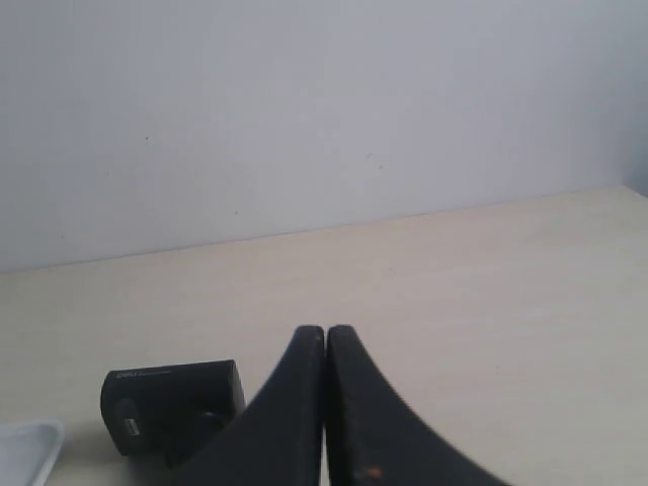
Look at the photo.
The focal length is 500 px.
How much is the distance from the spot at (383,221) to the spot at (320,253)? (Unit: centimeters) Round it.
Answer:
About 11 centimeters
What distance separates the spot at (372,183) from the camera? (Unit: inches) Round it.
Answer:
About 26 inches
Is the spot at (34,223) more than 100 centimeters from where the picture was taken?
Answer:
No
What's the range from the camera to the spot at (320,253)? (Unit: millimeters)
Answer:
About 618 millimeters
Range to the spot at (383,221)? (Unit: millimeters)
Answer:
About 676 millimeters
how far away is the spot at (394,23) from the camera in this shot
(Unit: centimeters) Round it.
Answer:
About 57 centimeters
